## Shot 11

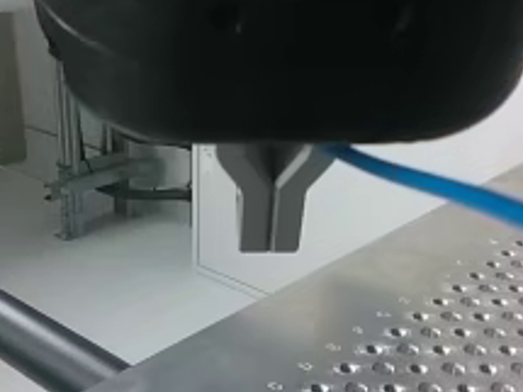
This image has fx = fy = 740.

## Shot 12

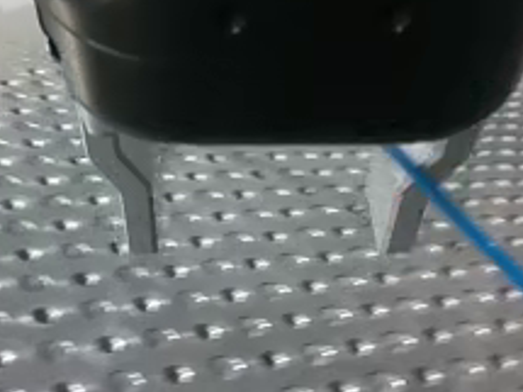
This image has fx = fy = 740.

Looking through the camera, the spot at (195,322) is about 0.2 m away.
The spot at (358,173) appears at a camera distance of 0.3 m.
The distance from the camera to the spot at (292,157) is 0.3 m.
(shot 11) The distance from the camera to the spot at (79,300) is 1.7 m.
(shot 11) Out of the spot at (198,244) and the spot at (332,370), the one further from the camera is the spot at (198,244).
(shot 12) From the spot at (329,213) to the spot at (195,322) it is 0.1 m.
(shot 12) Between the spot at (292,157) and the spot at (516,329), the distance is 0.1 m.
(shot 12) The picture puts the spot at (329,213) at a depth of 0.3 m.
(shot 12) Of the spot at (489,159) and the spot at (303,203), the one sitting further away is the spot at (489,159).
